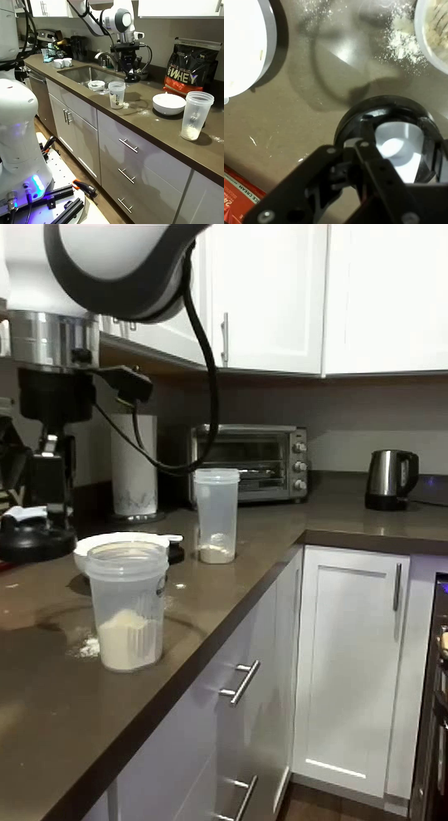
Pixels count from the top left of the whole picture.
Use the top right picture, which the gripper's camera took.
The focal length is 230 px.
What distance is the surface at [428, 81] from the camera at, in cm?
30 centimeters
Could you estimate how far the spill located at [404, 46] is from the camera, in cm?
29 centimeters
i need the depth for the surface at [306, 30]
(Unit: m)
0.31 meters
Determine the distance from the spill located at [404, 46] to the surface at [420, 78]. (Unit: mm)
48 millimeters
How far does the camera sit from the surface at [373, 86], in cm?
32 centimeters
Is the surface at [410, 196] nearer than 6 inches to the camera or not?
yes
